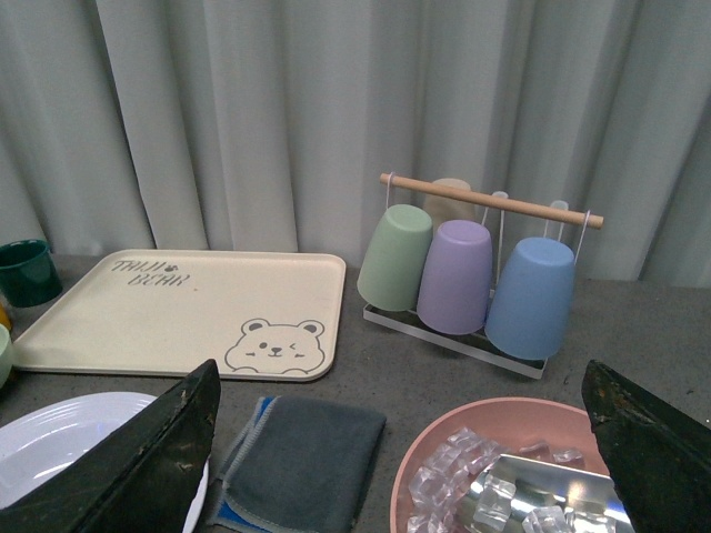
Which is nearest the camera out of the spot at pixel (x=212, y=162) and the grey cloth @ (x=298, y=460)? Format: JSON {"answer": "grey cloth @ (x=298, y=460)"}
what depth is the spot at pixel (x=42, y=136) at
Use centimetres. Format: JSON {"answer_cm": 62.3}
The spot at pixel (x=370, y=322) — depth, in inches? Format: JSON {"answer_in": 22.8}
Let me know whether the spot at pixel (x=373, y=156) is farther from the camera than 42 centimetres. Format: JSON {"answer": true}
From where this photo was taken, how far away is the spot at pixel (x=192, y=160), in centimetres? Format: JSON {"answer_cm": 64.7}
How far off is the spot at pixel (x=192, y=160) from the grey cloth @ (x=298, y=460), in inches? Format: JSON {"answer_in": 18.2}
